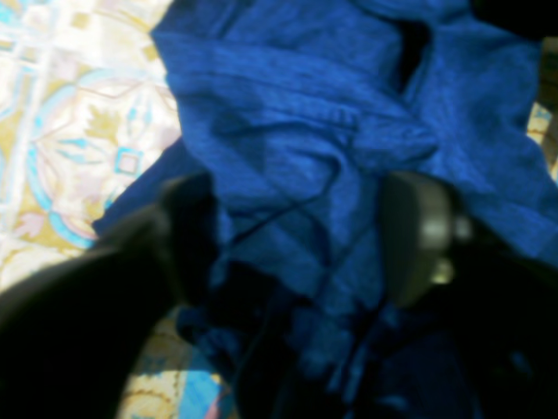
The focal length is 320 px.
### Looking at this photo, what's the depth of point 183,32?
14.0 cm

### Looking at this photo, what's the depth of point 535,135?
16.0 cm

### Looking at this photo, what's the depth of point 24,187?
15.2 cm

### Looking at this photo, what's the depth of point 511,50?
13.1 cm

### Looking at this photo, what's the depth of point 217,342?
13.2 cm

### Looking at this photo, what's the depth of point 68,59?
15.2 cm

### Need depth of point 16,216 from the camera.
15.2 cm

